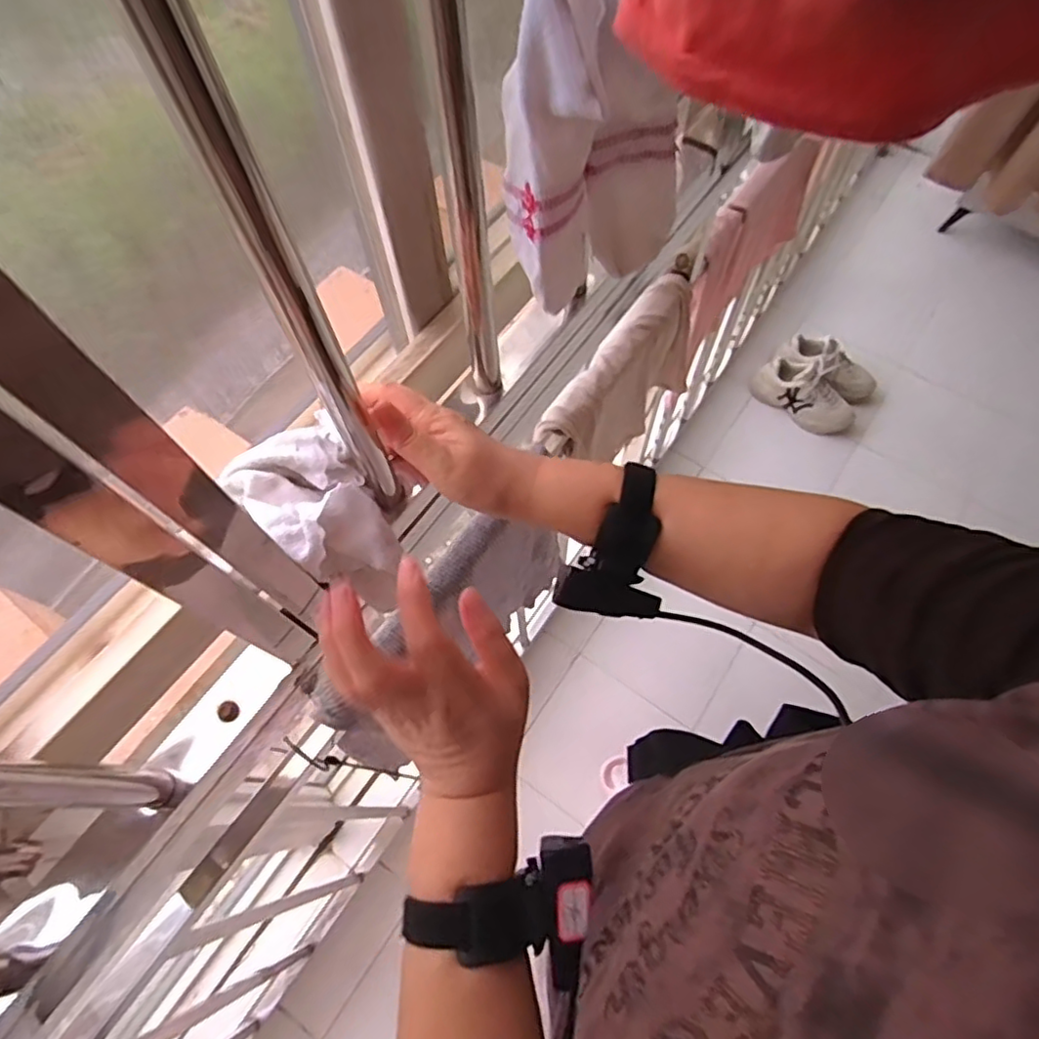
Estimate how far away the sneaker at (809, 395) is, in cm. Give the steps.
Edge pixels: (763, 365), (853, 424)
Actual size across the line of sight ≈ 28.7 cm
Apparent size = √((853 − 763)² + (424 − 365)²) = 108 px
Focal length ≈ 630 px
Depth = focal length × actual size / apparent size = 630 × 28.7 / 108 = 167.4 cm
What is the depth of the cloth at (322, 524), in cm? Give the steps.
Edge pixels: (282, 432), (384, 613)
Actual size across the line of sight ≈ 13.8 cm
Apparent size = √((384 − 282)² + (613 − 432)²) = 208 px
Depth = focal length × actual size / apparent size = 630 × 13.8 / 208 = 41.8 cm
